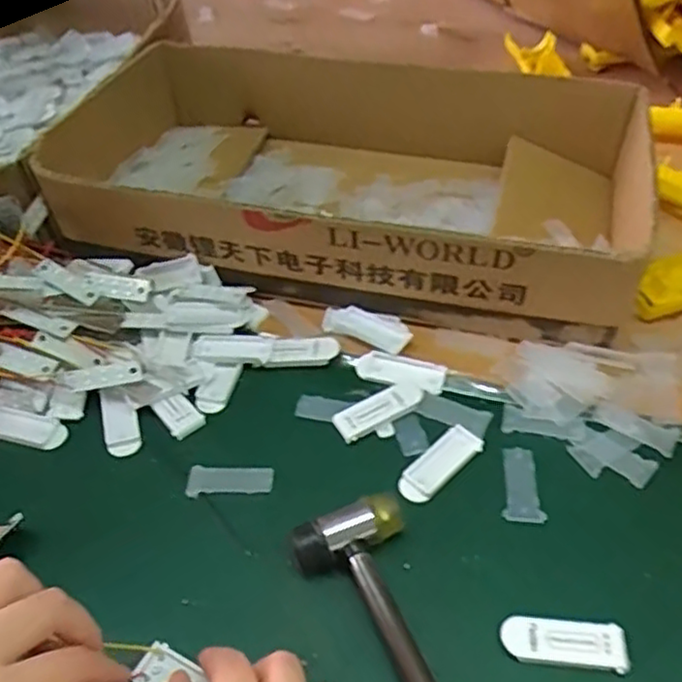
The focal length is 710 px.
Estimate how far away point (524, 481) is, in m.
0.404
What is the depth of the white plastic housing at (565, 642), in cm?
34.0
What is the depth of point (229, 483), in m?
0.407
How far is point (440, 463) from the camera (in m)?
0.411
